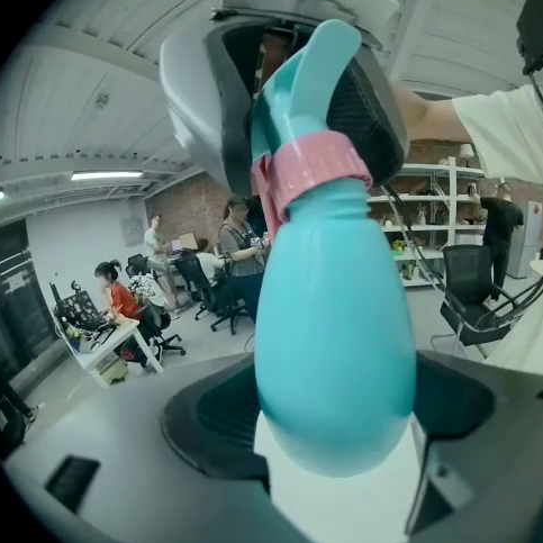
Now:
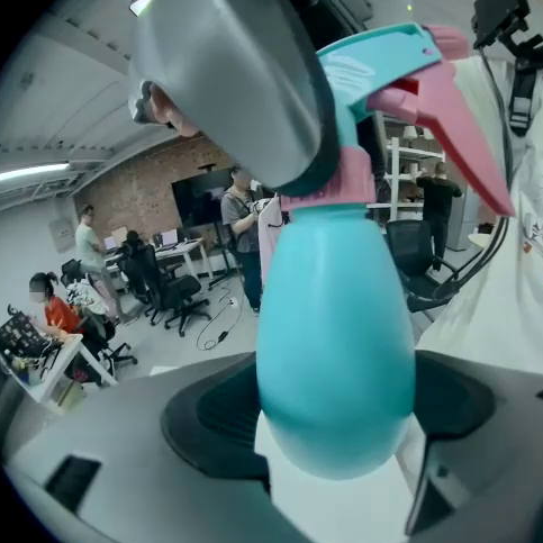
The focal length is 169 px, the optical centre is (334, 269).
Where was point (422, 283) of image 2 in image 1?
[476, 313]
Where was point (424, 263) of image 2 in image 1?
[482, 292]
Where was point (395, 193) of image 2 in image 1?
[453, 215]
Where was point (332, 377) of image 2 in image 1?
moved
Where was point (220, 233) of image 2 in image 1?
hidden
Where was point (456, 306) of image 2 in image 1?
[511, 344]
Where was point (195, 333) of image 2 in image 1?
[245, 335]
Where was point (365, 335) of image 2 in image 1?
moved
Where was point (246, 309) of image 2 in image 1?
hidden
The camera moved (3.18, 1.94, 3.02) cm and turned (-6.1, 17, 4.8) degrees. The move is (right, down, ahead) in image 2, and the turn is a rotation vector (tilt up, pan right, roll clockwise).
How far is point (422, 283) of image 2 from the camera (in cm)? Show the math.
Match in image 1: (476, 313)
Lens distortion: too large to triangulate
Estimated depth ≈ 160.5 cm
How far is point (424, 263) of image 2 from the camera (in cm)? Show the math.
Match in image 1: (482, 292)
Lens distortion: too large to triangulate
Estimated depth ≈ 165.5 cm
